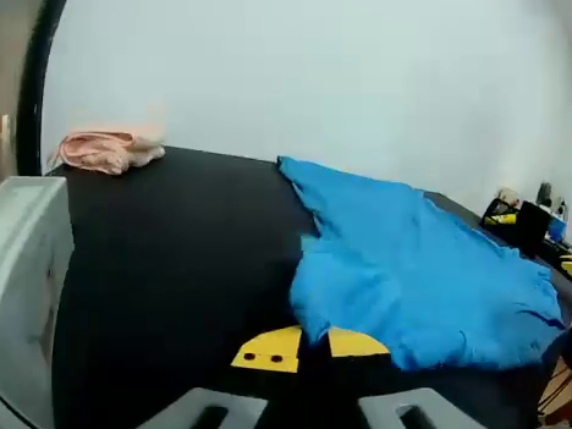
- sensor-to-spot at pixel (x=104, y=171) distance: 33.1 centimetres
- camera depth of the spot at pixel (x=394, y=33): 56.4 centimetres
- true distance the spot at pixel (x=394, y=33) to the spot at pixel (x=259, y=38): 39.4 centimetres
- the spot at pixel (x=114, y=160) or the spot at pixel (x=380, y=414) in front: The spot at pixel (x=380, y=414)
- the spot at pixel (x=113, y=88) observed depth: 44.3 centimetres
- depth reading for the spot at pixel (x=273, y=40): 51.0 centimetres
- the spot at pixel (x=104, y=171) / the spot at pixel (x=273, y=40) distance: 45.9 centimetres
